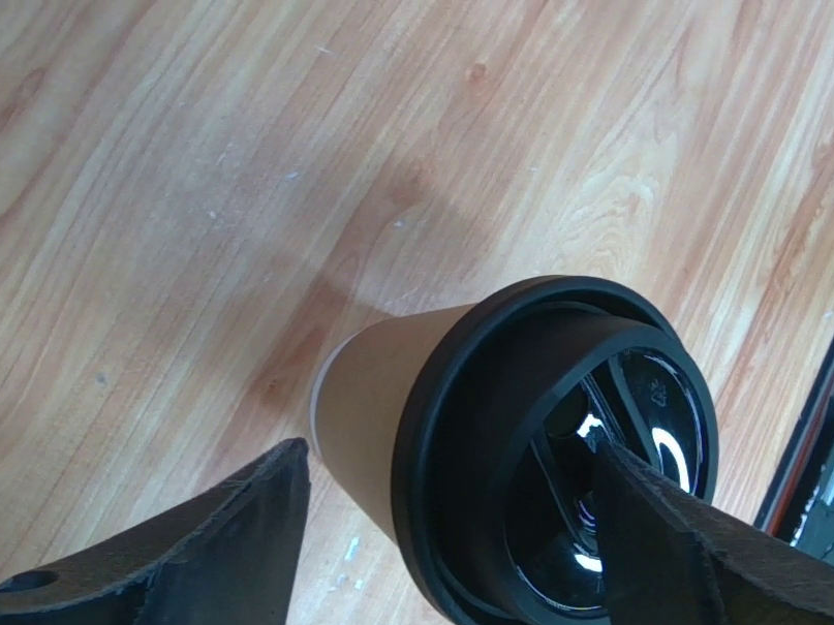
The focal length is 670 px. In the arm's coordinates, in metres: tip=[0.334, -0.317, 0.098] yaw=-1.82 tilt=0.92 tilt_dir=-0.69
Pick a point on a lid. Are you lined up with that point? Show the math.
Lid: at (557, 496)
Going straight down, the gripper lands at: (448, 463)
Gap right in the image ≈ 0.016 m
Gap up in the image ≈ -0.004 m
Image right, in the arm's axes = (cos(yaw), sin(yaw)) = (cos(-1.82), sin(-1.82)) = (-0.247, -0.969)
Image up, in the arm's axes = (-sin(yaw), cos(yaw)) = (0.969, -0.247)
Move = gap right · image right + gap up · image up = 0.016 · (-0.247, -0.969) + (-0.004) · (0.969, -0.247) = (-0.008, -0.015) m
Target = tip + move = (0.334, -0.317) + (-0.008, -0.015) = (0.326, -0.332) m
Distance to move = √((-0.008)² + (-0.015)²) = 0.017 m
Lined up (within 0.02 m)? 0.017 < 0.02, so yes
